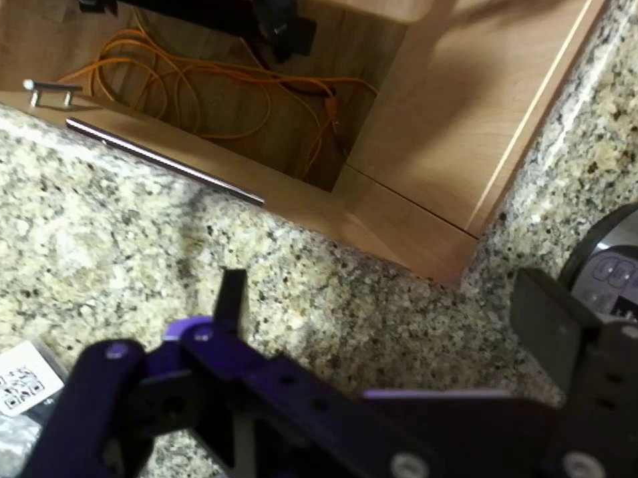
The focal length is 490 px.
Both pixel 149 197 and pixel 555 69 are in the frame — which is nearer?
pixel 149 197

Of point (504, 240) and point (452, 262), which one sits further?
point (452, 262)

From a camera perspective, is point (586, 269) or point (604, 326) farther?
point (586, 269)

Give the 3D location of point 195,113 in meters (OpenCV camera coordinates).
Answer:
(-0.316, -0.320, 1.236)

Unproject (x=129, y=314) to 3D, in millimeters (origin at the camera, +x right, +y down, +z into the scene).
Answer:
(-168, 67, 426)

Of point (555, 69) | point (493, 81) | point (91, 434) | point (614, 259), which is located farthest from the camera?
point (493, 81)

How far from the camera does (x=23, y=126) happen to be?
0.375 m

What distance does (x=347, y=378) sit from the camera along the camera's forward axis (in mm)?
482

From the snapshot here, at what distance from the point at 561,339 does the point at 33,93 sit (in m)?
0.682

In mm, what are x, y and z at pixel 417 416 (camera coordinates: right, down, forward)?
(18, 33, 92)

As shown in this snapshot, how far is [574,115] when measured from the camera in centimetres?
45.6

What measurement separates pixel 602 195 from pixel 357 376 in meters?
0.291

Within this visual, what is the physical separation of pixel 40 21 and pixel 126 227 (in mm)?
999

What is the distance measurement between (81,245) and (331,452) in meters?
0.387

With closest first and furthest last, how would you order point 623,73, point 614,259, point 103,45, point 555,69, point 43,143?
point 43,143 < point 614,259 < point 623,73 < point 555,69 < point 103,45

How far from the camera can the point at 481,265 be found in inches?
18.98

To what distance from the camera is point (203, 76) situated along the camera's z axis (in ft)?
3.999

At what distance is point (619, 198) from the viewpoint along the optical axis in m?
0.483

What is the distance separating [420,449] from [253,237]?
1.194 ft

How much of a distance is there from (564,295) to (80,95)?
3.383 ft

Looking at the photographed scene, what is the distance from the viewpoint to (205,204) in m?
0.413

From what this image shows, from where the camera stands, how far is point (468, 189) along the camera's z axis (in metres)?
0.618

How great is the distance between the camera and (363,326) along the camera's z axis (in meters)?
0.470
